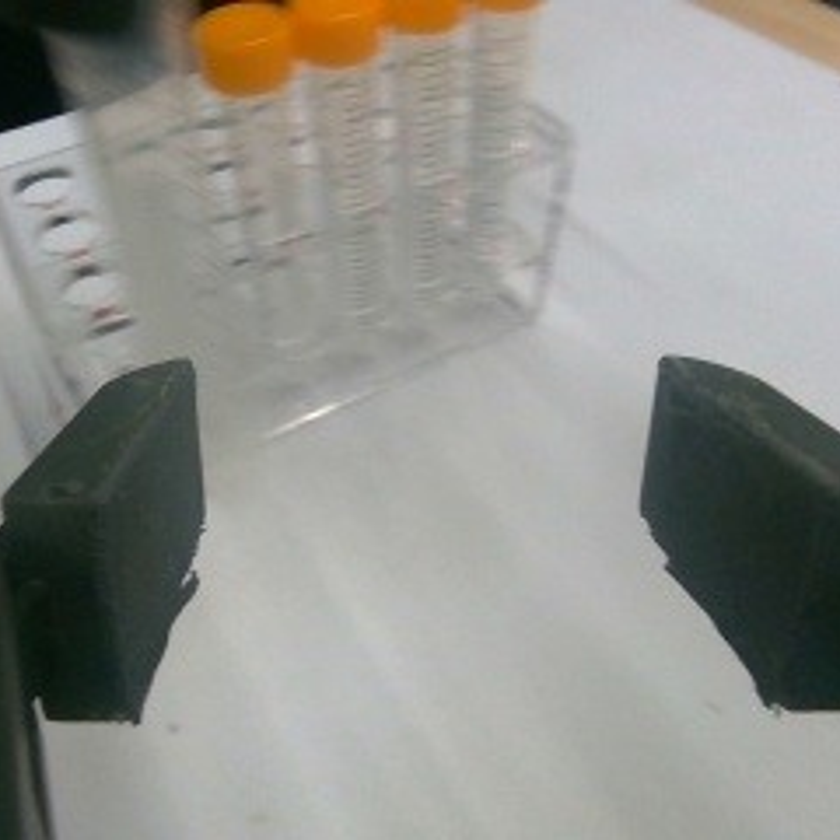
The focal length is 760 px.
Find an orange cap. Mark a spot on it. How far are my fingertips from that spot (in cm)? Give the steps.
Where the fingertips would meet: at (430, 464), depth ≈ 11.2 cm
Orange cap: at (232, 43), depth ≈ 15.5 cm
Ahead = object depth - fingertip depth = 15.5 - 11.2 = 4.3 cm
Right of the fingertips ≈ -3.7 cm
Down from the fingertips ≈ -8.3 cm
Straight-line distance = √(ahead² + right² + down²) = √(4.3² + (-3.7)² + (-8.3)²) = 10.1 cm
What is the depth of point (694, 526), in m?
0.092
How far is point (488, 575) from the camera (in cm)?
21.0
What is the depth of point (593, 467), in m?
0.231
